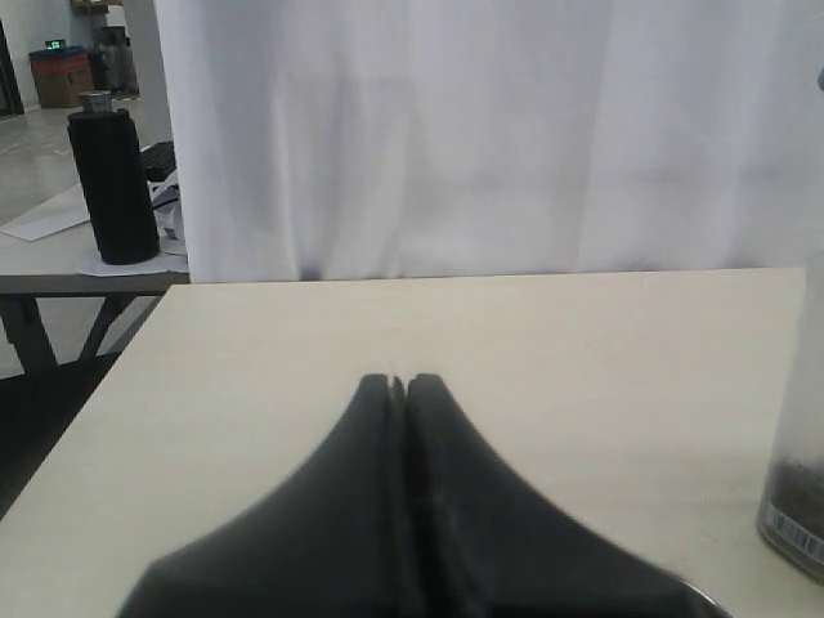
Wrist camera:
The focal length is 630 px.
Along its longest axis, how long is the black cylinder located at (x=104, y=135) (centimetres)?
17.3 centimetres

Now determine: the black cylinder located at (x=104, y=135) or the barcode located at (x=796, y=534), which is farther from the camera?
the black cylinder

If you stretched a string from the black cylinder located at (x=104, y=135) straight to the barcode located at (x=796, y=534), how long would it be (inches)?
27.7 inches

